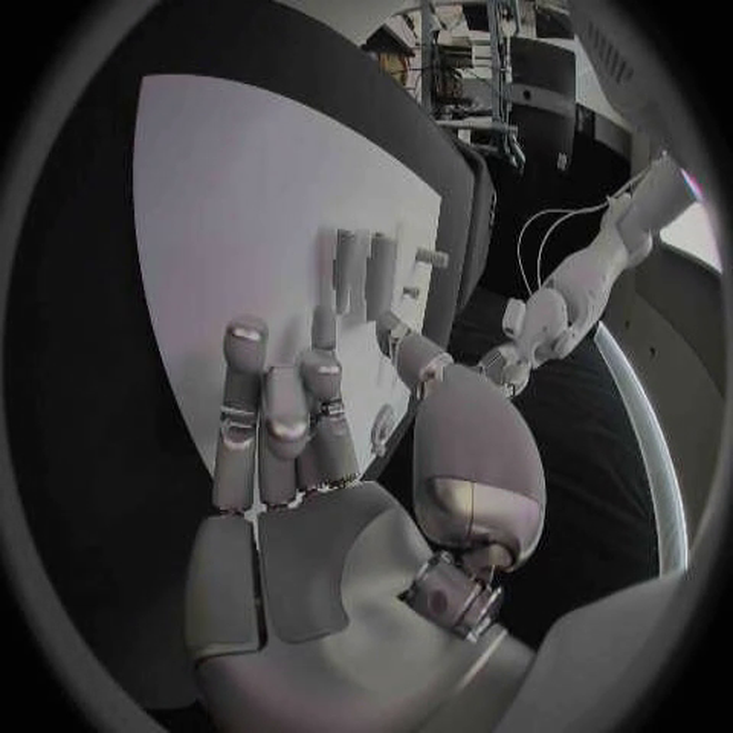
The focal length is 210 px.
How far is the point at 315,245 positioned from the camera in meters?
0.135

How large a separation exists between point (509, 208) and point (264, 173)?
103.93 inches

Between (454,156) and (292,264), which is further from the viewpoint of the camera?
(454,156)

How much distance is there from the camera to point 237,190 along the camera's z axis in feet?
0.266

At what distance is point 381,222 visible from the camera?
0.602ft

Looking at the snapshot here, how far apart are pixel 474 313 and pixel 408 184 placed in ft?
6.566

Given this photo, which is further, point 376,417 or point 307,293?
point 376,417

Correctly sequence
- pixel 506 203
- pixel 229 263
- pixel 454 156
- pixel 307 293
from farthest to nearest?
pixel 506 203, pixel 454 156, pixel 307 293, pixel 229 263

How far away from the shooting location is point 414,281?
0.285 metres

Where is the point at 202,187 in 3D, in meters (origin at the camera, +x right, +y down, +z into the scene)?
(-0.077, -0.069, 0.066)

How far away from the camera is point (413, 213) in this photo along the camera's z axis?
0.749ft

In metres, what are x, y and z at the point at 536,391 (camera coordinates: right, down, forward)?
(1.222, 0.144, 1.126)

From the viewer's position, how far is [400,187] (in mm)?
192

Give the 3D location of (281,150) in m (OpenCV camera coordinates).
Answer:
(-0.047, -0.102, 0.090)

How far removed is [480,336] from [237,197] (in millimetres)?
1921

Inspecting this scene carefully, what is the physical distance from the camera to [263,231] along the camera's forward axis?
0.102 m

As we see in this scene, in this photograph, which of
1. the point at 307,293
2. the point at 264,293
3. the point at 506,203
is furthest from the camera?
the point at 506,203

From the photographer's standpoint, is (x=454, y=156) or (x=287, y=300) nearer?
(x=287, y=300)

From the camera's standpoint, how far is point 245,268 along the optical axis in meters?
0.101

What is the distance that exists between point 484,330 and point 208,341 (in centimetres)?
203.5

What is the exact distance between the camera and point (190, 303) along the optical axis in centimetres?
8.1

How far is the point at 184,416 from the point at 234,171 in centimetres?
11.2

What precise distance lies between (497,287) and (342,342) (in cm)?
271.4
